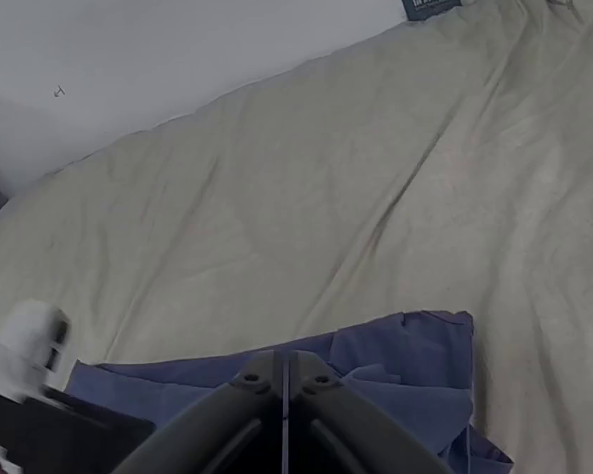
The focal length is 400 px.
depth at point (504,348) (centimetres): 28.5
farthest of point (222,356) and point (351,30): point (351,30)
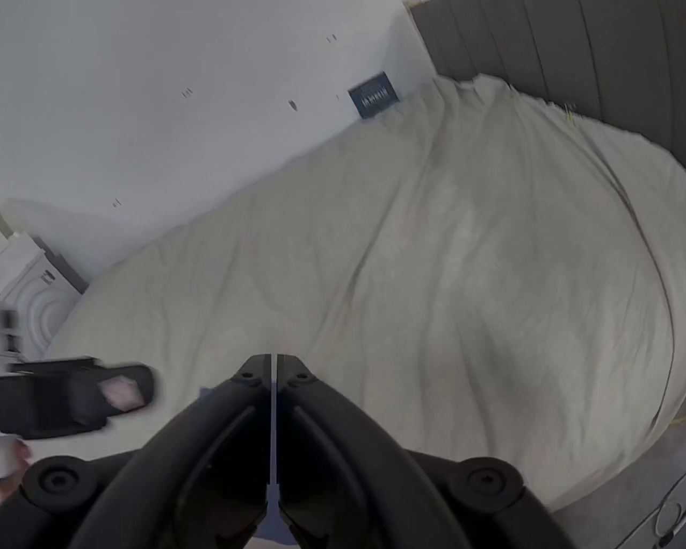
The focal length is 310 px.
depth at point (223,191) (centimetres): 123.0
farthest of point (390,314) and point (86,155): point (86,155)
